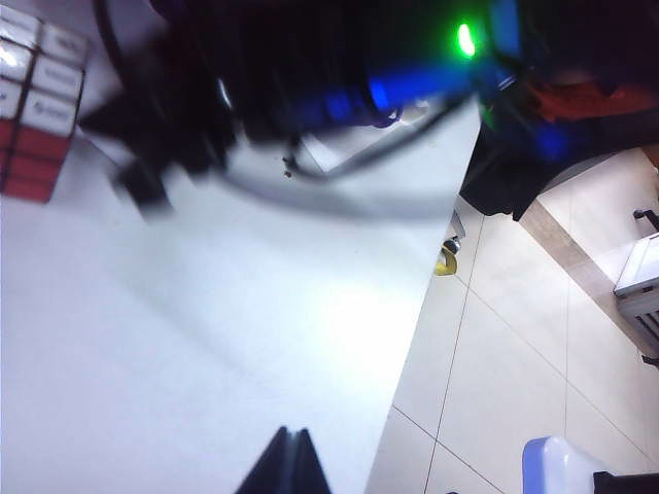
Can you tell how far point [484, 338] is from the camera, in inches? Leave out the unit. 62.9
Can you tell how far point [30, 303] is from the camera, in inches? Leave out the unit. 7.9
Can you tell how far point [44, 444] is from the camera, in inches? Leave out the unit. 7.3
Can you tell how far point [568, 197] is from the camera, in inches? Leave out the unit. 101.5
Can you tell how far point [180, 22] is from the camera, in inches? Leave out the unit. 7.2
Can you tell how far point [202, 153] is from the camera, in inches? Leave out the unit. 6.7
